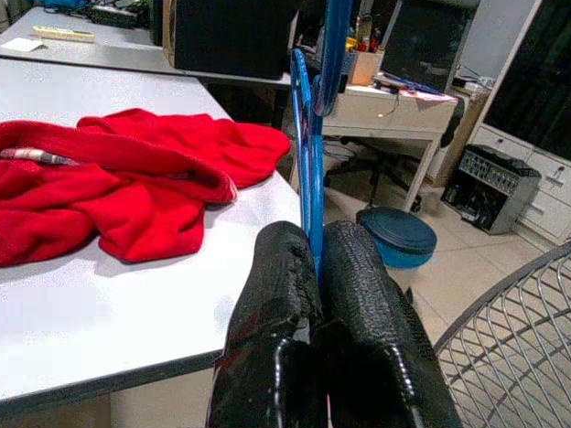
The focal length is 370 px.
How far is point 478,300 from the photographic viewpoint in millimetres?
219

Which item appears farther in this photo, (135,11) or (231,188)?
(135,11)

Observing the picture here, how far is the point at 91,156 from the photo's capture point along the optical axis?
32.8 cm

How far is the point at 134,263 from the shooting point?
274 millimetres

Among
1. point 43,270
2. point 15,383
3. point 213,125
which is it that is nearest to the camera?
point 15,383

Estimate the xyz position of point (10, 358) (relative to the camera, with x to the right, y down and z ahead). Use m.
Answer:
(-0.144, 0.076, 0.195)

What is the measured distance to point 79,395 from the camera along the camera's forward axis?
19.5 cm

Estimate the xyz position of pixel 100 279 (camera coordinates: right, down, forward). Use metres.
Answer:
(-0.127, 0.045, 0.253)

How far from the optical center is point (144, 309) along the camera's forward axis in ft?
0.788

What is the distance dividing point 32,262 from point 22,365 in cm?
8.4

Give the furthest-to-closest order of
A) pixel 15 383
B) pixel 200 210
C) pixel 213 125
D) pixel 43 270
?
pixel 213 125, pixel 200 210, pixel 43 270, pixel 15 383

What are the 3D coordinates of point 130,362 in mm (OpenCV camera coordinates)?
(-87, 83, 207)

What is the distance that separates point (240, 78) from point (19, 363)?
2.723 ft

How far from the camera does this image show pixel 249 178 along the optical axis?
422 mm

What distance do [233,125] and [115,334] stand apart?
35.2 centimetres

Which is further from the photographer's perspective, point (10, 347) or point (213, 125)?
point (213, 125)

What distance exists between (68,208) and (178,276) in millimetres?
100

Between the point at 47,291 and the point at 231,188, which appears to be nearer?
the point at 47,291

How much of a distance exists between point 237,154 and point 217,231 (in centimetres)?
16.3

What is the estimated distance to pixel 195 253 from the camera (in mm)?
298

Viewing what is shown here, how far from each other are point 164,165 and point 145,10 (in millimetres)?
1207

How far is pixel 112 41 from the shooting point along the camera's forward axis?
996 millimetres

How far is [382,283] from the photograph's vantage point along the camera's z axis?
0.067 meters
